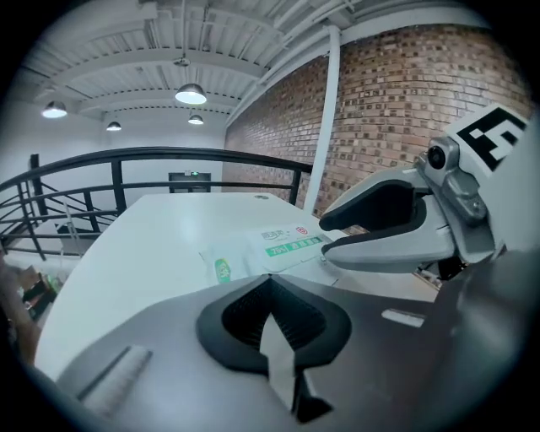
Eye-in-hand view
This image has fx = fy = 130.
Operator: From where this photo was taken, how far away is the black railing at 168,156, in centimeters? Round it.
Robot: 63
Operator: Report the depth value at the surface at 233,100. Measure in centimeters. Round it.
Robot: 328
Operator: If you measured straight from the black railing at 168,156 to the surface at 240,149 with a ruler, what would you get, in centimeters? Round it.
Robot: 305
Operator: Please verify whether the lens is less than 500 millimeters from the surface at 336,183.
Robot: No
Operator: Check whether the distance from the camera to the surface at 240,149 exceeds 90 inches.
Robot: Yes
